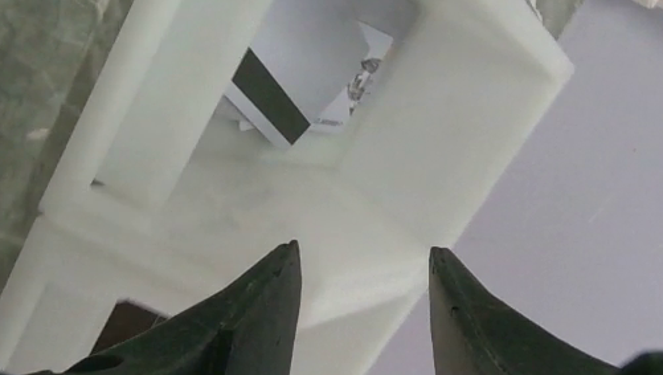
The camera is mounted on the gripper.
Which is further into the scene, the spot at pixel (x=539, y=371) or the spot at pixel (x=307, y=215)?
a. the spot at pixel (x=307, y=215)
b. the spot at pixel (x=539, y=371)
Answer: a
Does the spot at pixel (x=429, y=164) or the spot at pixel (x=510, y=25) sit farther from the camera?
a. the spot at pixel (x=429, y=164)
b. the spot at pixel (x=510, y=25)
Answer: a
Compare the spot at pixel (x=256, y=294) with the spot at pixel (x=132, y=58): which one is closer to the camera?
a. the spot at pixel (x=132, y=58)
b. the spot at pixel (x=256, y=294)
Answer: b
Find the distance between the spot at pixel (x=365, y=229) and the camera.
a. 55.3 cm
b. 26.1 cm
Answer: b
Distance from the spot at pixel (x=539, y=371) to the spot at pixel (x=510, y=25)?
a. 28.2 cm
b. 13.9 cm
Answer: b
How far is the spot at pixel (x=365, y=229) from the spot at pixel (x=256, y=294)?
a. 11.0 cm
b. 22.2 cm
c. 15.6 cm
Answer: c
